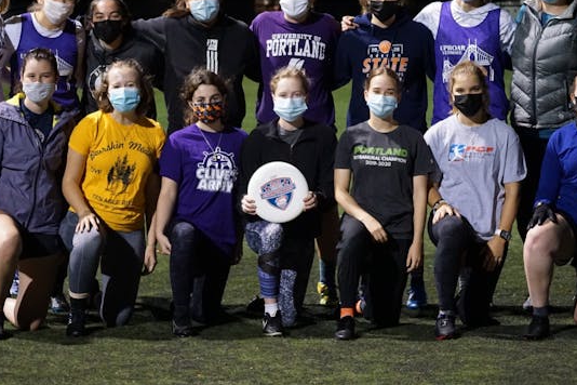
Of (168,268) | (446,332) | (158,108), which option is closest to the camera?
(446,332)

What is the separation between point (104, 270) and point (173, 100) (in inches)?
46.9

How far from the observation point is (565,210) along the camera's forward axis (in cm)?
784

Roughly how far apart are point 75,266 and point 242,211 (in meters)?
0.95

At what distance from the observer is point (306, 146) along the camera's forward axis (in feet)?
26.0

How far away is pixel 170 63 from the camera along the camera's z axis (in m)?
8.46

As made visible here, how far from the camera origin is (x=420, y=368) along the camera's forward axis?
274 inches

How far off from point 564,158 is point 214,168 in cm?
191

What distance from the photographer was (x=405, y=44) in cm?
838

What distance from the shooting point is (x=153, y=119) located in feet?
27.2

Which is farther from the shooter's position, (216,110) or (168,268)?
(168,268)

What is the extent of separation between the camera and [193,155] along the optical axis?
790 cm

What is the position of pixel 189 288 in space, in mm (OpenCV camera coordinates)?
(-531, 513, 7691)

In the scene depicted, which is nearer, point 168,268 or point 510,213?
point 510,213

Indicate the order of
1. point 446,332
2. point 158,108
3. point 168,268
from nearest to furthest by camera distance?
point 446,332
point 168,268
point 158,108

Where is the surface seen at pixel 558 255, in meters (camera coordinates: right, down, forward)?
(1.44, 0.34, 7.70)

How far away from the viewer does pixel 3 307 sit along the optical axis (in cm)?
771

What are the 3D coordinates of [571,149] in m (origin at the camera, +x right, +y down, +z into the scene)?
(1.53, -0.23, 7.76)

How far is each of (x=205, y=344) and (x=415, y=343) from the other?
3.57ft

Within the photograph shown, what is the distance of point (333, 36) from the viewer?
28.3 ft

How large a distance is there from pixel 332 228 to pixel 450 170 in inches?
34.3

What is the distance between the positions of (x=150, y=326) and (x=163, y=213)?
620mm

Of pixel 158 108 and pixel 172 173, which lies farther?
pixel 158 108
